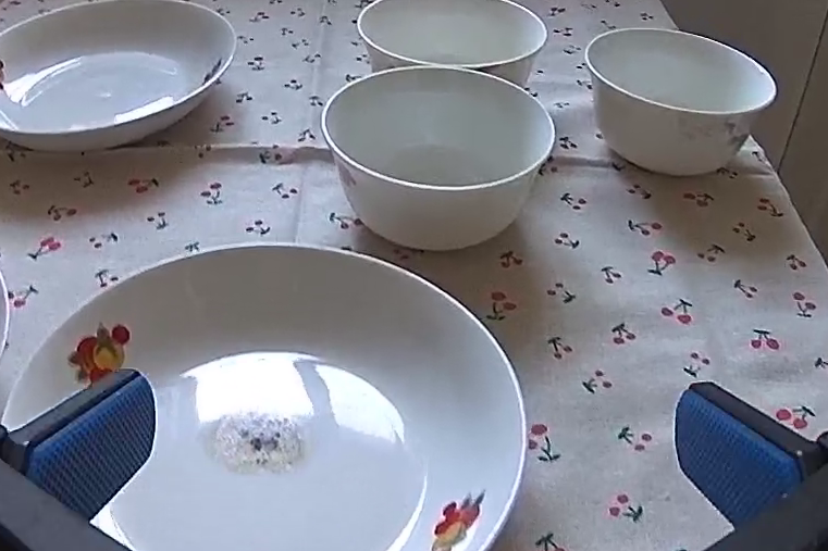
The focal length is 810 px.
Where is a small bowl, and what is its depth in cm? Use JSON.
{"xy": [478, 30], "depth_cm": 50.5}
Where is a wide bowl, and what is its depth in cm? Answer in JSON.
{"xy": [91, 75], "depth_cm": 50.8}
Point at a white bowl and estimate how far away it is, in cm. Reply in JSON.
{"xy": [442, 153], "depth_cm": 41.9}
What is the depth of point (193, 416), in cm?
28.8
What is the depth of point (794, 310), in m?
0.36
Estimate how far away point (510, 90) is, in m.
0.40
